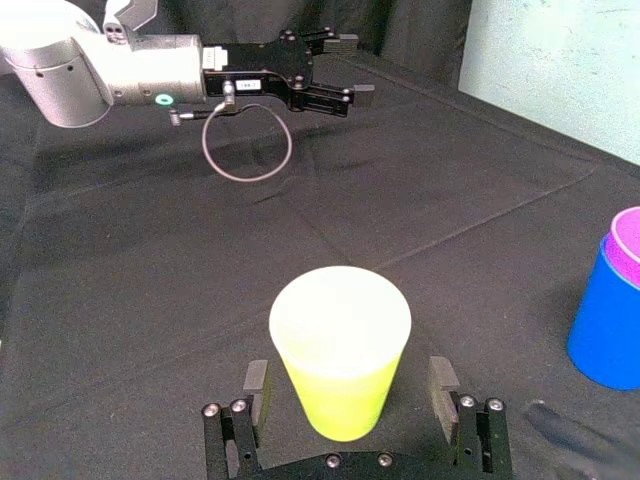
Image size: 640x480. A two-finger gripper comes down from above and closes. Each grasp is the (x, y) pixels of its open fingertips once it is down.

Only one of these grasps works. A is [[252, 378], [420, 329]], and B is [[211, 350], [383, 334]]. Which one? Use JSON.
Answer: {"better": "A", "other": "finger_hits_object"}

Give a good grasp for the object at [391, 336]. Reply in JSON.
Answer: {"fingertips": [[256, 359], [425, 355]]}

